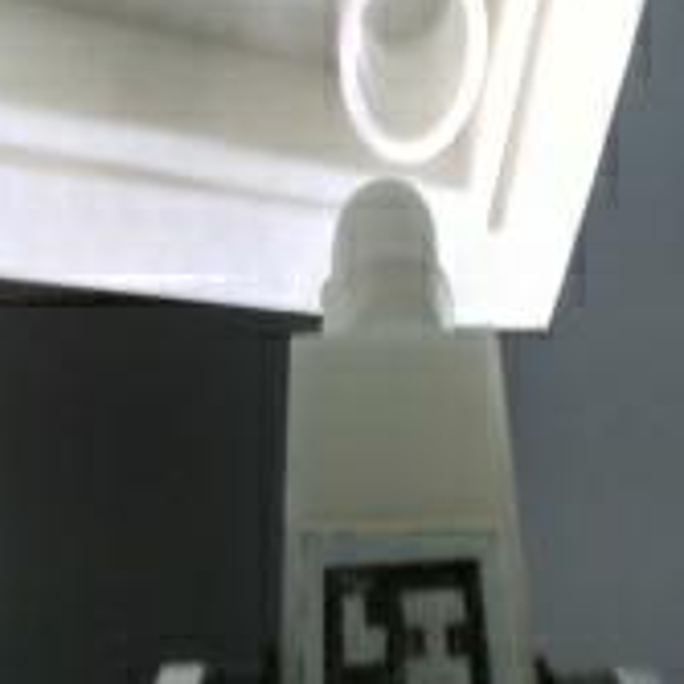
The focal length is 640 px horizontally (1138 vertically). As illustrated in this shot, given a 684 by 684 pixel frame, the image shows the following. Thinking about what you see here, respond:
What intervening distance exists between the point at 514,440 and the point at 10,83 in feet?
0.575

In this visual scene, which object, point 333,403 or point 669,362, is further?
point 669,362

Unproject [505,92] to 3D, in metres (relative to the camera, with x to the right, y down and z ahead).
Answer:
(0.038, -0.032, 0.149)

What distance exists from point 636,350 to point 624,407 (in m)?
0.017

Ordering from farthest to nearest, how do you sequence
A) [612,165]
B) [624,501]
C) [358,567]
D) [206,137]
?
[624,501] → [612,165] → [206,137] → [358,567]

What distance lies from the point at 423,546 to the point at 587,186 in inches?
4.01

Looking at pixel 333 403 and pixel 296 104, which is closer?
pixel 333 403

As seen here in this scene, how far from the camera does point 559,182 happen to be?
157 mm

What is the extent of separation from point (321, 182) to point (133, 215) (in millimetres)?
46

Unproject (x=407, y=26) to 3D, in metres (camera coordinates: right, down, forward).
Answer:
(0.017, -0.045, 0.165)

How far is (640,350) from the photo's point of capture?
0.225 metres

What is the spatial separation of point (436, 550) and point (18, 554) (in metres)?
0.231

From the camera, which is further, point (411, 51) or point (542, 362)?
point (542, 362)

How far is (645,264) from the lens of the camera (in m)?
0.209

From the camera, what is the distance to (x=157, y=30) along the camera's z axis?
0.168m

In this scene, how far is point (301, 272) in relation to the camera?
0.169m

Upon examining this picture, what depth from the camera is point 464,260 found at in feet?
0.547

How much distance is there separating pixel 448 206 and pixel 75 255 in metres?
0.093

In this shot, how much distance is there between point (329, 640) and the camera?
0.244ft

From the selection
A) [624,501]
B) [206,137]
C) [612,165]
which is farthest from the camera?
[624,501]

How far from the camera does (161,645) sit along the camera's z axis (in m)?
0.289

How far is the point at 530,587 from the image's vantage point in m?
0.281

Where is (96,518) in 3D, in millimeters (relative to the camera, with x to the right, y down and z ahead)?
(-94, 38, 251)
